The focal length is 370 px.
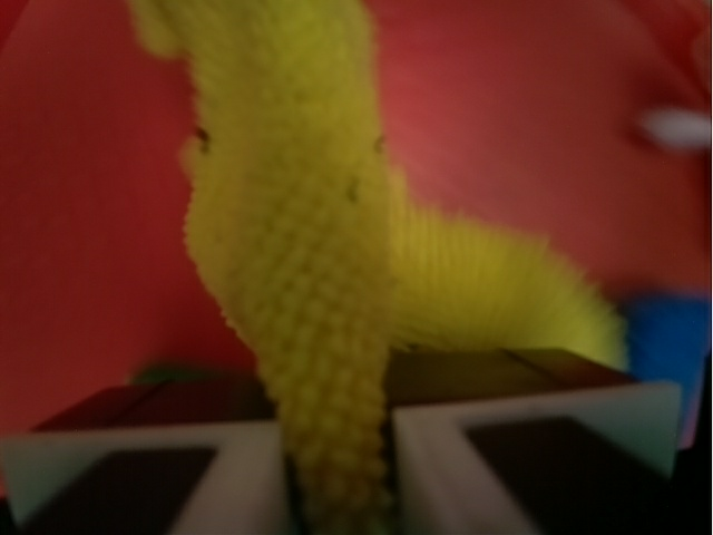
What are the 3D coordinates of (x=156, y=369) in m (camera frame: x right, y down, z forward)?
(-0.047, 0.025, 0.093)

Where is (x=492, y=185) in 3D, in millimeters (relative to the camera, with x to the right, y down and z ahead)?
(38, -21, 88)

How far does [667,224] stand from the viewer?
0.091 meters

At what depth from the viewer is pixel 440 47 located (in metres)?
0.082

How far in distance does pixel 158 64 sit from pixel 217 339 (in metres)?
0.066

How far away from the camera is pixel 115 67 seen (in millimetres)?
81

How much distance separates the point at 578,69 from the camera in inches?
3.29

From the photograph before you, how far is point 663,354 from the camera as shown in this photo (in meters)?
0.078

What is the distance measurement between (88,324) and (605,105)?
14.2cm

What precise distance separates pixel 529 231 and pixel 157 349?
0.324ft

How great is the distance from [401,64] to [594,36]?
0.049 m

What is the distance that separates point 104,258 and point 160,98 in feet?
0.134

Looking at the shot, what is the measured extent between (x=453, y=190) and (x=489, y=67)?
30 millimetres

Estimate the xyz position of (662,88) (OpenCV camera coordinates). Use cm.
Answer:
(8.4, -4.8, 8.5)

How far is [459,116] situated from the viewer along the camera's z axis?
8.5 cm

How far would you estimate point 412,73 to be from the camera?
8.3 centimetres

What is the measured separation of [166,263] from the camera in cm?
8.8

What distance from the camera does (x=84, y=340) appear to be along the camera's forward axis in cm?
9.2
